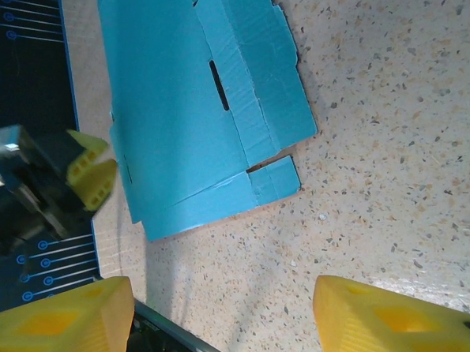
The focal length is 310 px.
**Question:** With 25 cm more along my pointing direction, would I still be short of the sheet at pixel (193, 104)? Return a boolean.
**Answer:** False

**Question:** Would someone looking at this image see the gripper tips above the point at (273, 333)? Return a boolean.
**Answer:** True.

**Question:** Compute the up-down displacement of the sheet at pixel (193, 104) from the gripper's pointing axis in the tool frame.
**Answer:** Up: 1.4 cm.

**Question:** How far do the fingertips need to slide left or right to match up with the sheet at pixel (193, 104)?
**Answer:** Left: 2.3 cm.

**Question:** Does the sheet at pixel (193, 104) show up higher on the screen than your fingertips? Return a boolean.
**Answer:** True.

